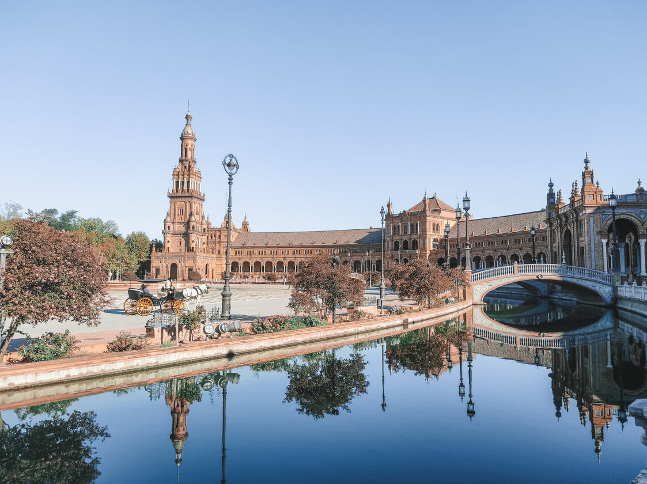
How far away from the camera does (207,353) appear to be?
14763 millimetres

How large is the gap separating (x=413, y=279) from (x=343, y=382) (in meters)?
16.6

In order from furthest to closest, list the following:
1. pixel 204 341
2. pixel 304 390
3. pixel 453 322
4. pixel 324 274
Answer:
pixel 453 322 → pixel 324 274 → pixel 204 341 → pixel 304 390

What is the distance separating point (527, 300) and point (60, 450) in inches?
1980

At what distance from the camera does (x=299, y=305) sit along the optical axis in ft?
68.0

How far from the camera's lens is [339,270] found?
21.7 metres

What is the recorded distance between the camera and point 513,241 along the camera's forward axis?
7840 cm

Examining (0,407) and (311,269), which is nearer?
(0,407)

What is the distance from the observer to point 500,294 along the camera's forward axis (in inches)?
2381

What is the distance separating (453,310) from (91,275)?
25.3 meters

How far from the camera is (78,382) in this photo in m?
11.8

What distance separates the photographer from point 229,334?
1666 centimetres

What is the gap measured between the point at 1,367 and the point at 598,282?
41.0 metres

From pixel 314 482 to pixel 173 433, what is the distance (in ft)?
11.9

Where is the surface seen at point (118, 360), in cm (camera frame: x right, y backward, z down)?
(-582, -1272, 339)

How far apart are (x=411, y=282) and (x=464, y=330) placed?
5.33 meters

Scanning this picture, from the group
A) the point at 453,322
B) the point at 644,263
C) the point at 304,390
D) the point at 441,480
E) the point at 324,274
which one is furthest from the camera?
the point at 644,263

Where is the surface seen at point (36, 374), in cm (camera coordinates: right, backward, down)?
(-718, -1120, 331)

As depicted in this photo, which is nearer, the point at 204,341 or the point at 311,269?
the point at 204,341

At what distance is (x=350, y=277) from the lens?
22.6 metres

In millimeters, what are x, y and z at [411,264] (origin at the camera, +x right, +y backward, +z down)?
(6179, -31167, 1601)

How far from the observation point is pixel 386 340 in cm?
2095

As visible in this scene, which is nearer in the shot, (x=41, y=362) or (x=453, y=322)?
(x=41, y=362)
